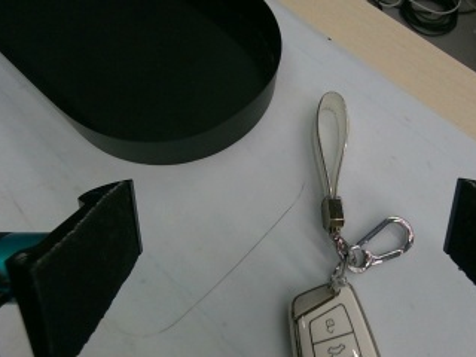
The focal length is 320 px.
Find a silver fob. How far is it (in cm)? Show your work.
Location: (330, 332)
Edge pixels: (290, 320), (366, 320)
Apparent size = 366 − 290 = 76 px
Physical size ≈ 3.7 cm
Distance from the camera = focal length × physical size ÷ apparent size = 320 × 3.7 ÷ 76 = 15.6 cm
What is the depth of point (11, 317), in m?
0.164
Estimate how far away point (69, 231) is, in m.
0.064
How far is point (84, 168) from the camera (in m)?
0.200
